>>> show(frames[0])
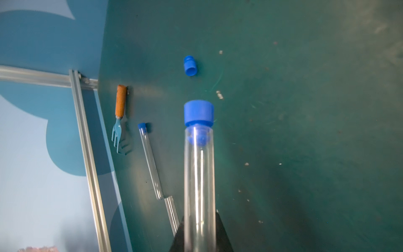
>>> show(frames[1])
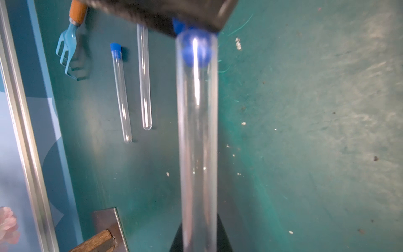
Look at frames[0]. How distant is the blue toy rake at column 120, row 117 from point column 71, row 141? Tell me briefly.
They're about 28.5 cm apart.
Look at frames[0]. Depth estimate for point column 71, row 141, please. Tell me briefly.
That's 51.6 cm.
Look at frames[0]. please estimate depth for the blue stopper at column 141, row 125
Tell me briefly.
Roughly 30.3 cm.
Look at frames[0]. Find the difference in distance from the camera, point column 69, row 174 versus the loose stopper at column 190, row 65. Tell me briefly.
I'd say 30.7 cm.
